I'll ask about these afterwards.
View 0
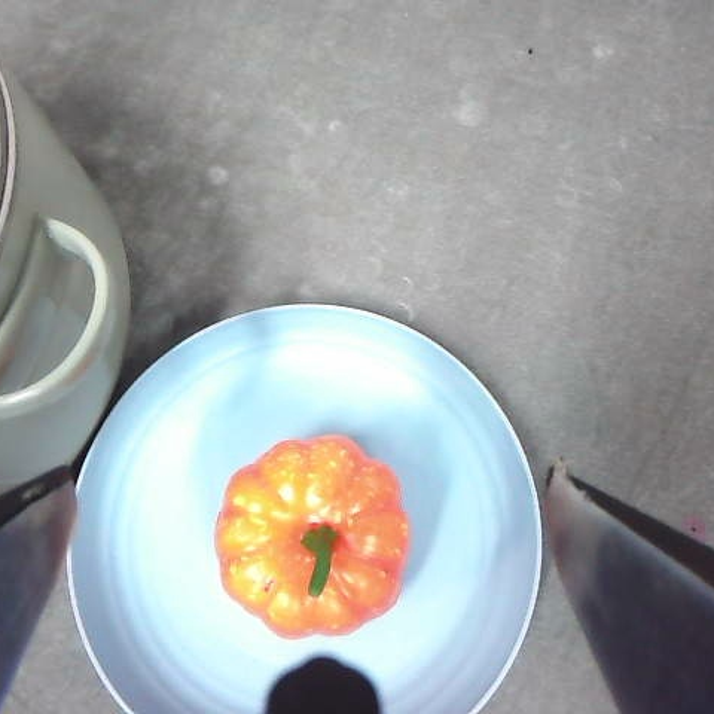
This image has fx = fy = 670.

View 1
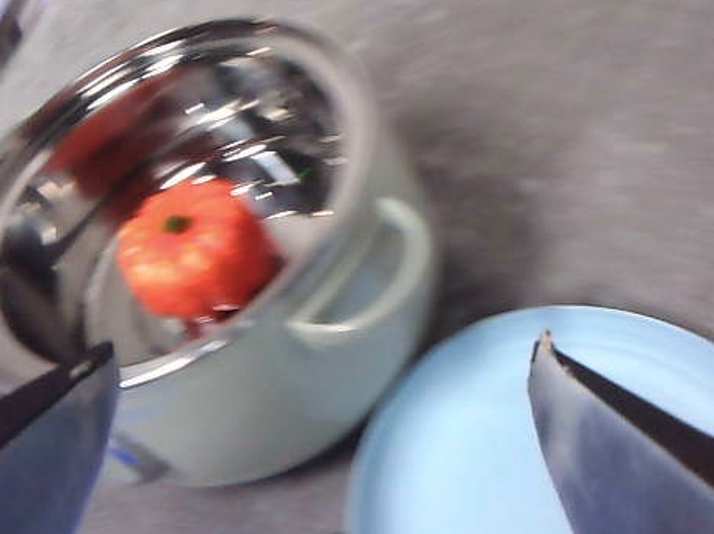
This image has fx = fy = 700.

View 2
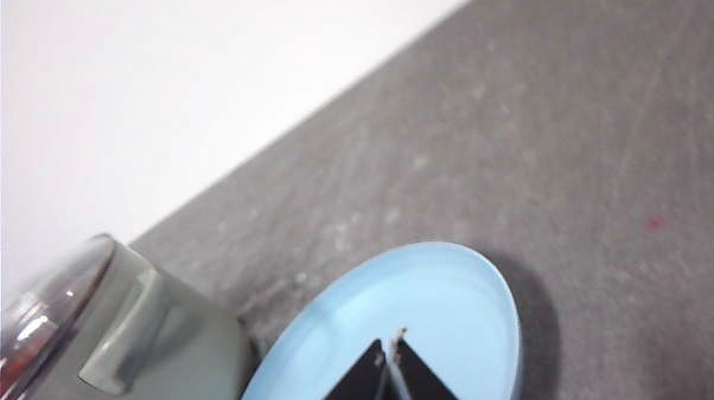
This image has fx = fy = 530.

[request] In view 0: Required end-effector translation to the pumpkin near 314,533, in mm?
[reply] right by 1, down by 80, forward by 94
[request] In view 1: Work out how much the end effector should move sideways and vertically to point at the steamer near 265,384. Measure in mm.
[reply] left by 26, down by 102
